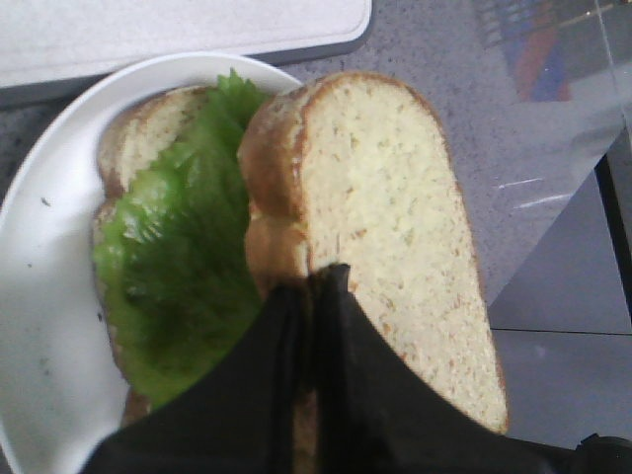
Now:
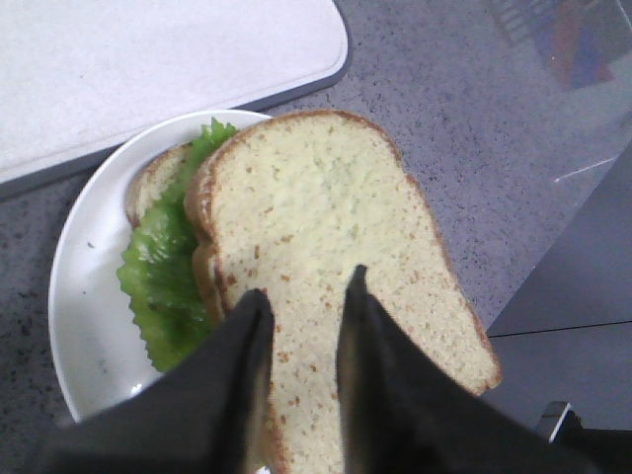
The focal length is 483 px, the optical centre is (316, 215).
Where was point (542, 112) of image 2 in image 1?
[532, 123]
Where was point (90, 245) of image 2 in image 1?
[44, 202]
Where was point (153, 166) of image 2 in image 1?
[144, 112]
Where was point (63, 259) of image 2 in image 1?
[9, 221]
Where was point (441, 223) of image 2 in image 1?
hidden
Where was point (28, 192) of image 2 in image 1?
out of view
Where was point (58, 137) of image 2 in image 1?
[18, 49]
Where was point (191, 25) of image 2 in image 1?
out of view
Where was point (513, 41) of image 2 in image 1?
[516, 44]
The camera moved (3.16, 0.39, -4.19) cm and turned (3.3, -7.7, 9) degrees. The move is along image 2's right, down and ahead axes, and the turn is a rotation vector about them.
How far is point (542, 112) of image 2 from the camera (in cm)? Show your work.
Match in image 1: (532, 123)
Lens distortion: small
Corrected for the turn = (532, 123) rotated by (-3.3, 7.7, -9) degrees = (595, 106)
Shift in x = 595 − 542 = 53 px
Pixels from centre = 595 − 316 = 279 px
Depth = (focal length × move right − pixels from centre × move ahead) / shift = (483 × 3.16 − 279 × (-4.19)) / 53 = (1526.28 − (-1169.01)) / 53 = 2695.29 / 53 = 50.9 cm
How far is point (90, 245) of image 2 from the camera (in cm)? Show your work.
Match in image 1: (44, 202)
Lens distortion: small
Corrected for the turn = (44, 202) rotated by (-3.3, 7.7, -9) degrees = (126, 265)
Shift in x = 126 − 90 = 36 px
Pixels from centre = 126 − 316 = -190 px
Depth = (focal length × move right − pixels from centre × move ahead) / shift = (483 × 3.16 − (-190) × (-4.19)) / 36 = (1526.28 − 796.1) / 36 = 730.18 / 36 = 20.3 cm
